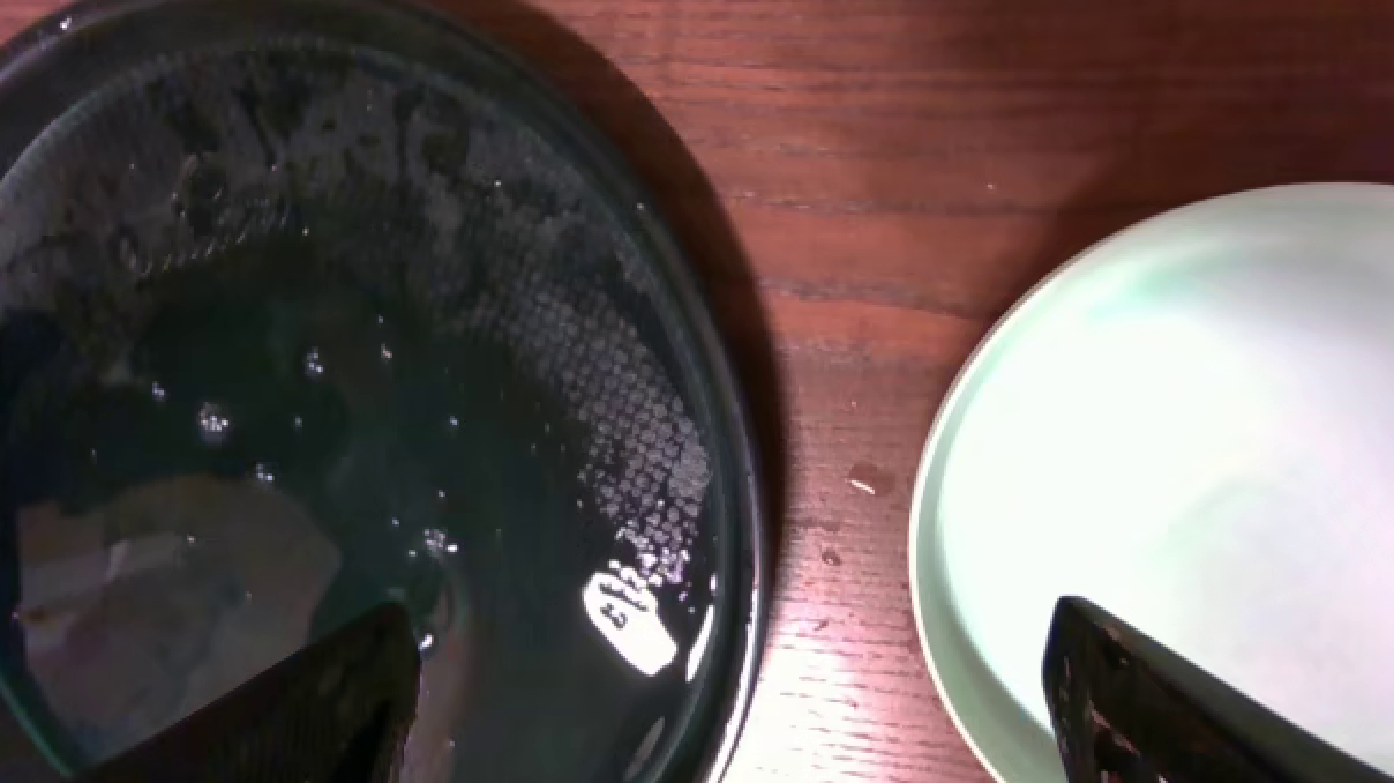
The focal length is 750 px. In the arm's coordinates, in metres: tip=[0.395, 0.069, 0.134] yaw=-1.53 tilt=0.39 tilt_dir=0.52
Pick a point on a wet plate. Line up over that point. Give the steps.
Wet plate: pixel (1194, 463)
Going straight down, the gripper lands at: (805, 463)
Gap right in the picture ≈ 0.109 m
Gap up in the picture ≈ 0.006 m
Picture right, in the arm's axes = (cos(yaw), sin(yaw)) = (cos(-1.53), sin(-1.53)) = (0.041, -0.999)
Picture up, in the arm's axes = (-sin(yaw), cos(yaw)) = (0.999, 0.041)
Move = gap right * picture right + gap up * picture up = 0.109 * (0.041, -0.999) + 0.006 * (0.999, 0.041) = (0.010, -0.109) m
New position = tip + move = (0.395, 0.069) + (0.010, -0.109) = (0.405, -0.040) m
Length of the move = sqrt(0.010^2 + (-0.109)^2) = 0.109 m
Lined up before moving (within 0.02 m)? 0.109 >= 0.02, so no
